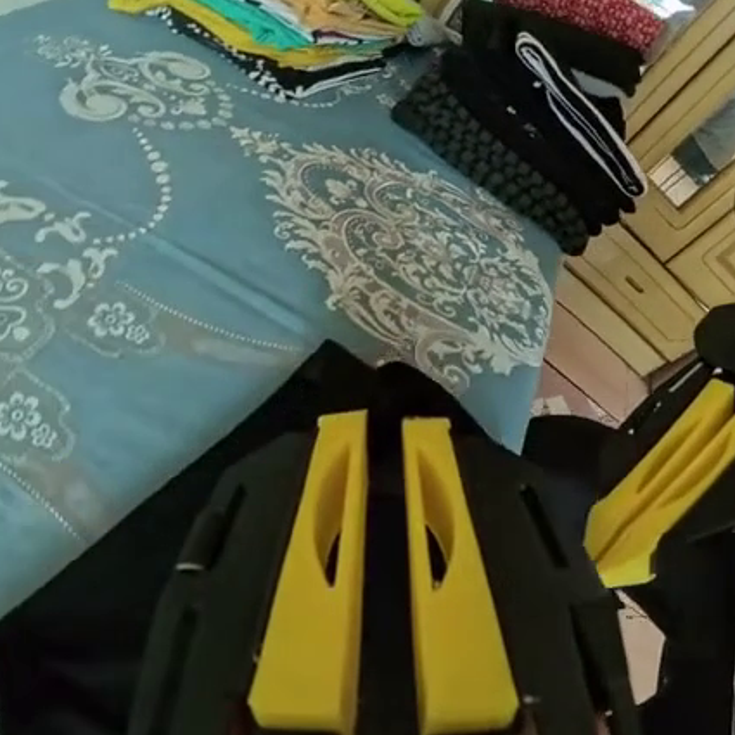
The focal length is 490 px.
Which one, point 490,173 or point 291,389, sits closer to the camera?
point 291,389

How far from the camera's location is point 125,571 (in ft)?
1.098

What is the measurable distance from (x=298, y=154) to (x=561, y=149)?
0.506 meters

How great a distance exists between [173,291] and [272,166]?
0.287m

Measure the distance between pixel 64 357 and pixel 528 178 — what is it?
0.838m

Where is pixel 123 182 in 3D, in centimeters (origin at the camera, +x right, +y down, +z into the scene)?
(-30.7, -24.2, 55.7)

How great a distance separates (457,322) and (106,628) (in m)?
0.555

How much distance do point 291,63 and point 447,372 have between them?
627 millimetres

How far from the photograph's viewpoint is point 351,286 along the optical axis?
0.621 m

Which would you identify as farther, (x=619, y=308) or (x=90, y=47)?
(x=619, y=308)

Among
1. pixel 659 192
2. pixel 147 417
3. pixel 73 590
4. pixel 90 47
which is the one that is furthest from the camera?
pixel 659 192

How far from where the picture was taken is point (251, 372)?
0.493 meters

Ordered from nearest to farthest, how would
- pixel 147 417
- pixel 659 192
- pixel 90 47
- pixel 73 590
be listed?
pixel 73 590 < pixel 147 417 < pixel 90 47 < pixel 659 192

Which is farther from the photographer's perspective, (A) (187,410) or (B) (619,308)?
(B) (619,308)

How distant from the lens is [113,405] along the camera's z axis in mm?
415

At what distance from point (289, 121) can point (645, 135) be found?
1356 mm

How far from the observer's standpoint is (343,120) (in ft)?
2.777

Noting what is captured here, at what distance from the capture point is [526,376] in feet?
2.198

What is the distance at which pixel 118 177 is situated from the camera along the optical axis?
1.827 ft

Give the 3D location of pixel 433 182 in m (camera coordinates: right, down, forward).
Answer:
(0.116, -0.338, 0.850)

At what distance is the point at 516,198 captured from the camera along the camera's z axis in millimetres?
911

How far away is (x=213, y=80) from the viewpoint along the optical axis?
754 millimetres

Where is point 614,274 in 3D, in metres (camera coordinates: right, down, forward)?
(1.059, -0.429, 1.930)
